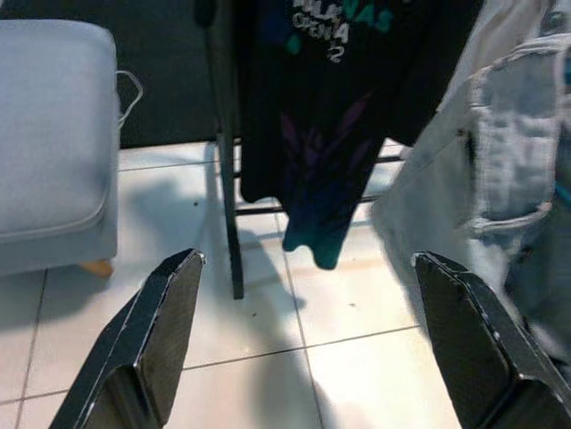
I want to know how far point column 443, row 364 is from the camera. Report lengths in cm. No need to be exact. The camera is 9 cm from point column 443, row 364.
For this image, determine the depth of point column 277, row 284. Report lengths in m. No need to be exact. Close to 0.86 m.
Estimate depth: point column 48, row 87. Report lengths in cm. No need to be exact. Around 65 cm.
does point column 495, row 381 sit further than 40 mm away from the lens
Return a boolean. true
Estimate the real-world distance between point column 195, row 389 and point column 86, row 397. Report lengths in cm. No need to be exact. Straight line: 75 cm.
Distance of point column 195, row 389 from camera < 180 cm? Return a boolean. true
